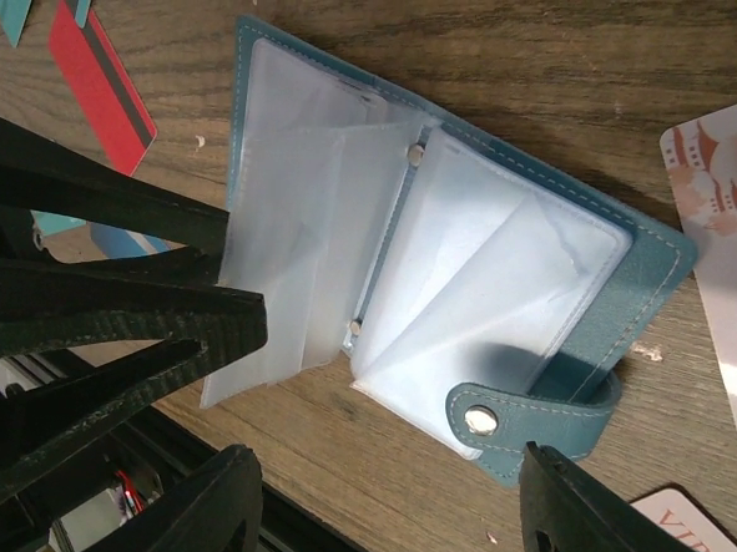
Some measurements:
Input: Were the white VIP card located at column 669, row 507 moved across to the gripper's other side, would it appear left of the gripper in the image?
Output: Yes.
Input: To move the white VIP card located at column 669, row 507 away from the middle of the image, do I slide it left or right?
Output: Right.
